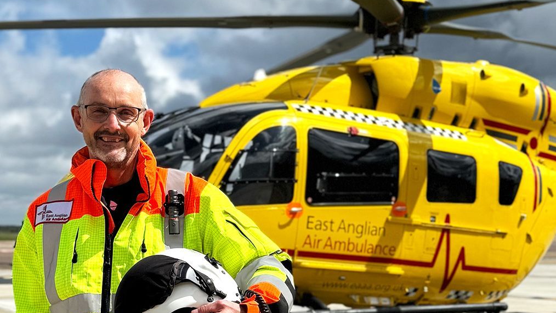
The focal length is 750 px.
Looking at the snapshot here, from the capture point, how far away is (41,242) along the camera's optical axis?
2.54 m

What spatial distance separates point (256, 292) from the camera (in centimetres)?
227

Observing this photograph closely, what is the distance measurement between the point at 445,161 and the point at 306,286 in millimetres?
2226

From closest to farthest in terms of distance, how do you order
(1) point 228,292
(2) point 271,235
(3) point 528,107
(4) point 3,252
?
1. (1) point 228,292
2. (2) point 271,235
3. (3) point 528,107
4. (4) point 3,252

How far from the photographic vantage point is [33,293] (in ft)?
8.30

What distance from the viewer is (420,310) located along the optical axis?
8.46 m

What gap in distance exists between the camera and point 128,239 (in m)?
2.44

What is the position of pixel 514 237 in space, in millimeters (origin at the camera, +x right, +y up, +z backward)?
(2888, -993, -9277)

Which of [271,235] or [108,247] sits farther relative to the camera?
[271,235]

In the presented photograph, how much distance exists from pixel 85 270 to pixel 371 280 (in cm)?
621

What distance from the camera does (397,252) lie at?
8.37 m

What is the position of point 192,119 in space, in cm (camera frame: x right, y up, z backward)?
(-89, 38, -777)

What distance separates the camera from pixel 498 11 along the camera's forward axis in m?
9.03

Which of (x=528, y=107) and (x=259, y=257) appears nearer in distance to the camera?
(x=259, y=257)

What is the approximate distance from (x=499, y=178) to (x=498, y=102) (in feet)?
3.16

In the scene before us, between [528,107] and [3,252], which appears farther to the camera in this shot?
[3,252]

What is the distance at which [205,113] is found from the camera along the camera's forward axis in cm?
786

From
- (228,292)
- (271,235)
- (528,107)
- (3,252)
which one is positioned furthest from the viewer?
(3,252)

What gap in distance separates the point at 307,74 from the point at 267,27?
80 centimetres

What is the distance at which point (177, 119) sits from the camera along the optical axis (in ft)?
25.9

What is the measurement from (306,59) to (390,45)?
1.75 m

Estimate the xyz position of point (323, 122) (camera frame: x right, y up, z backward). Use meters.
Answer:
(0.48, 0.36, -8.04)

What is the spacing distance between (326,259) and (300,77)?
225cm
